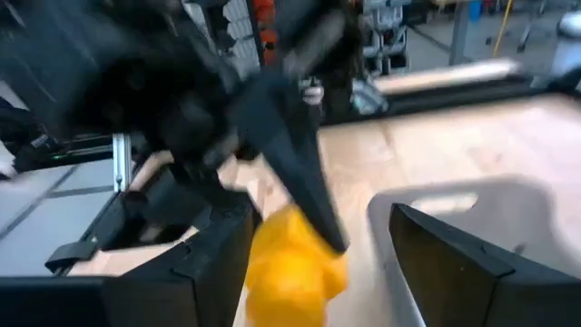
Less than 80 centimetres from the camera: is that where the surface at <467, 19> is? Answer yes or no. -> no
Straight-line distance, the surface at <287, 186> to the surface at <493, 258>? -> about 7.8 centimetres
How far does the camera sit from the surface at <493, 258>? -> about 6.3 centimetres
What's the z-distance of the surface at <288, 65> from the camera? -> about 14.3 centimetres
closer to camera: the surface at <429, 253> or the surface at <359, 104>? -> the surface at <429, 253>
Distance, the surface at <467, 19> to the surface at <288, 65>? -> about 244.2 centimetres
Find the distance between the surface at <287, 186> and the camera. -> about 12.6 centimetres
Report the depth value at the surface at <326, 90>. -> about 50.1 centimetres
